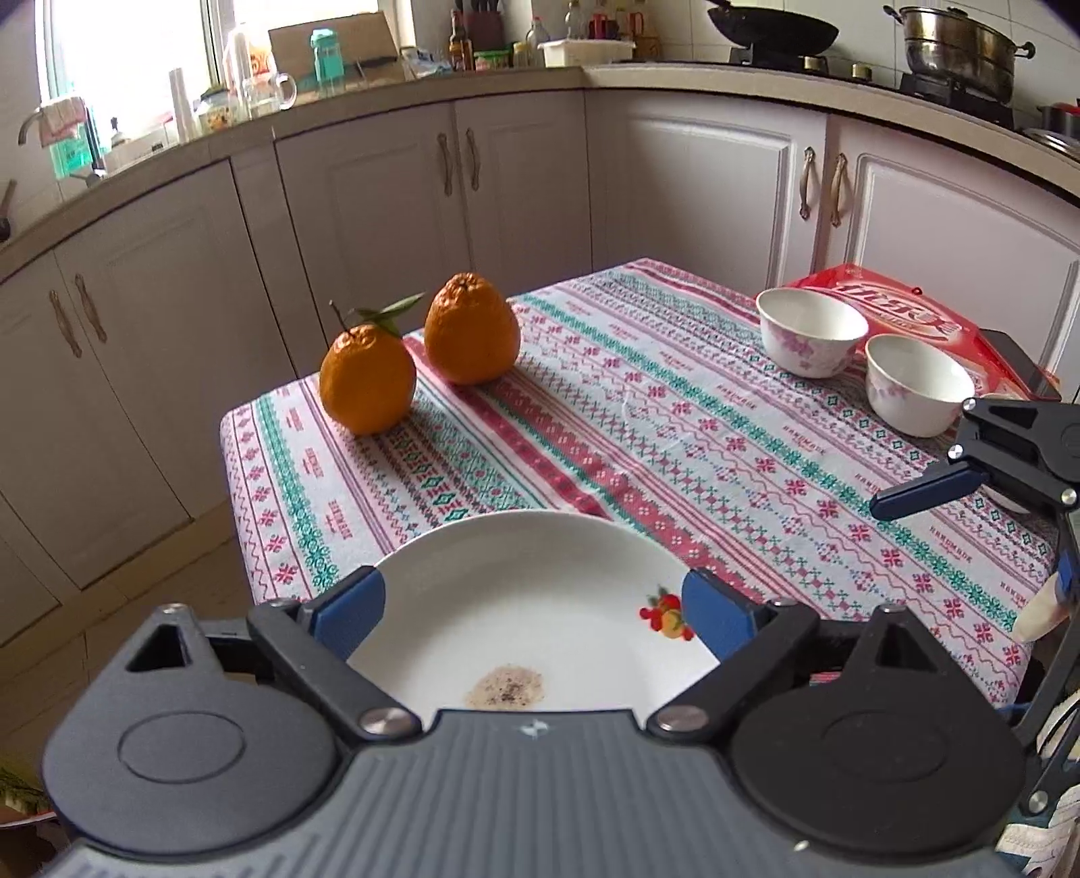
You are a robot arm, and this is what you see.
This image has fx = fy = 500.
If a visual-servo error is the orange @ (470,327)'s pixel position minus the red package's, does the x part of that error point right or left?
Left.
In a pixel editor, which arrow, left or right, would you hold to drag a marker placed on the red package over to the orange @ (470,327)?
Left.
